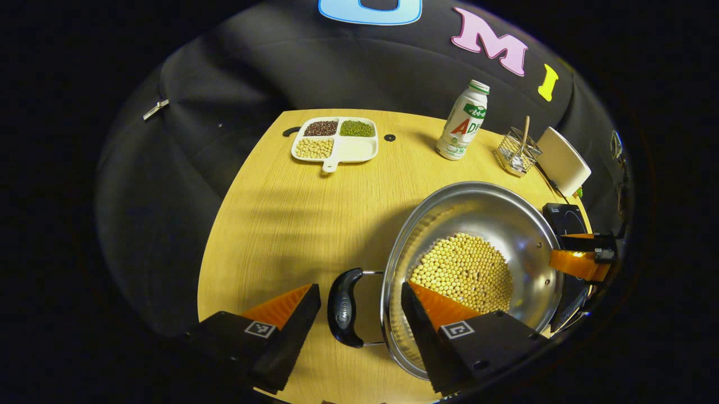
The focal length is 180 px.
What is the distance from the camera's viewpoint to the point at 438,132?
40.6 cm

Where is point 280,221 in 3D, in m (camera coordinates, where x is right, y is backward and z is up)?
(-0.107, -0.230, -0.025)

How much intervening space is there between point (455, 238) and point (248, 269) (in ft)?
0.94

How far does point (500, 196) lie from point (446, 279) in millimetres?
144

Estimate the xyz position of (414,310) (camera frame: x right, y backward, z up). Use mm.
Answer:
(39, -99, -82)

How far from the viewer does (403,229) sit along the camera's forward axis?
150mm

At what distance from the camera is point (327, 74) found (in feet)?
1.18

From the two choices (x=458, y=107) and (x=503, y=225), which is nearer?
(x=503, y=225)

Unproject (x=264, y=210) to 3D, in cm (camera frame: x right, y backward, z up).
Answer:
(-13.8, -23.8, -0.8)

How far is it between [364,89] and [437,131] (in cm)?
24.5

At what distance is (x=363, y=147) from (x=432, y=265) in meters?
0.25

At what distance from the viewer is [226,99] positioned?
1.084 ft

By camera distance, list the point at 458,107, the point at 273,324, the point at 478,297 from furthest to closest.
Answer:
the point at 458,107, the point at 478,297, the point at 273,324

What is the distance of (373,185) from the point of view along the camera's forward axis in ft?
0.92

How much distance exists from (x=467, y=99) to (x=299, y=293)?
0.38m

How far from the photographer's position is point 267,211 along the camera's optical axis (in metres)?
0.24

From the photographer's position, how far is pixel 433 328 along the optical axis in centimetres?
7.0

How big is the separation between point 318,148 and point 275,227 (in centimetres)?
17.3

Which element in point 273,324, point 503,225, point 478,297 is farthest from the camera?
point 503,225

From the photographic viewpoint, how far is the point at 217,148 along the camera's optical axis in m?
0.46

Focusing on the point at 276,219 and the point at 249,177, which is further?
the point at 249,177

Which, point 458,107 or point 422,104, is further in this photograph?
point 422,104

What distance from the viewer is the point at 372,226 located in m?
0.24
